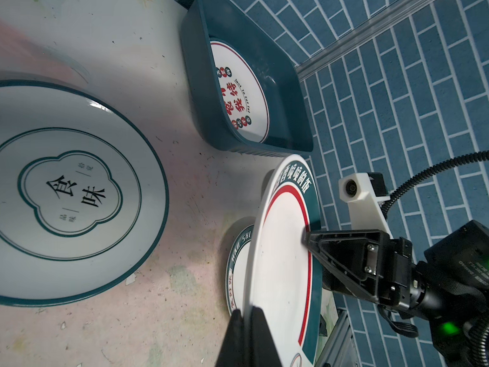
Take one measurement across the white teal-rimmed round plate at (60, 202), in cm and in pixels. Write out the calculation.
True size ≈ 17.9 cm
Edges: (58, 85), (58, 303)
Size in the image = 303 - 85 = 218 px
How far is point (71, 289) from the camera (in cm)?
17.9
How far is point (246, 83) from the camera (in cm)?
44.0
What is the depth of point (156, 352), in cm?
23.1
